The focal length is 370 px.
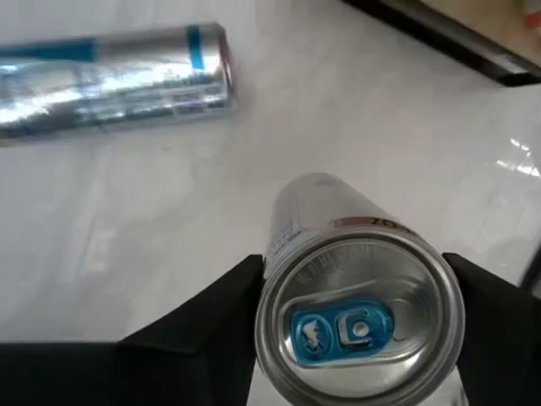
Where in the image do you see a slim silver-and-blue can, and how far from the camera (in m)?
[354,325], 0.084 m

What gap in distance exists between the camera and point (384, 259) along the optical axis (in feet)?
0.279

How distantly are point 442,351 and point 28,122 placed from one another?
215 mm

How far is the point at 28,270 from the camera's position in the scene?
269mm

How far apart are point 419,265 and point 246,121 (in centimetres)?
19.7

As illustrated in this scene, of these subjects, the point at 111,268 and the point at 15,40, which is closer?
the point at 15,40

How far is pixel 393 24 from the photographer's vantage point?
0.813 ft

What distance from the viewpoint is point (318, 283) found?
87 millimetres

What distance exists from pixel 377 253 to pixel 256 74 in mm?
198

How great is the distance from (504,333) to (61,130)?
0.718 feet

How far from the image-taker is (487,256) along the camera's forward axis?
0.299 meters

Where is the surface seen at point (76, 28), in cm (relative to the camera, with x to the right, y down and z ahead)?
(-11.9, -10.7, 23.8)

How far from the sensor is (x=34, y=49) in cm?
19.7

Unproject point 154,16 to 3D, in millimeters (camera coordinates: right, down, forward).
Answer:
(-72, -118, 240)

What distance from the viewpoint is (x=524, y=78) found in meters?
0.246

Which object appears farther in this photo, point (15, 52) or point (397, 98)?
point (397, 98)

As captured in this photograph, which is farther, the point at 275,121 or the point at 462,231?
the point at 462,231

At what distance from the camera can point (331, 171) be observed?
0.890 ft
